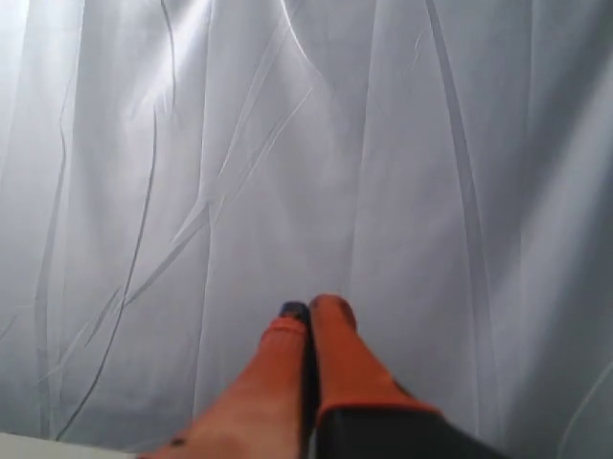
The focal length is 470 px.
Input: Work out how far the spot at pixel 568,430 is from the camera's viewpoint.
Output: 72.3 cm
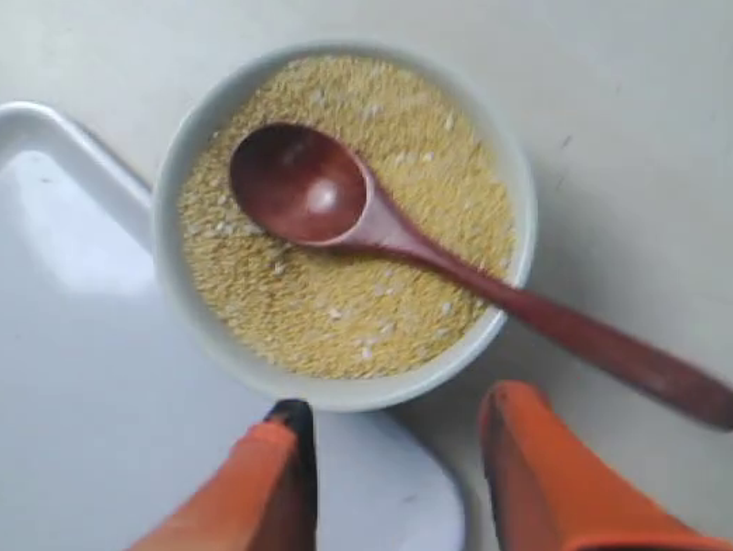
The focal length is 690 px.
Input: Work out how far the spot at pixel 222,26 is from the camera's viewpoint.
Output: 29.4 cm
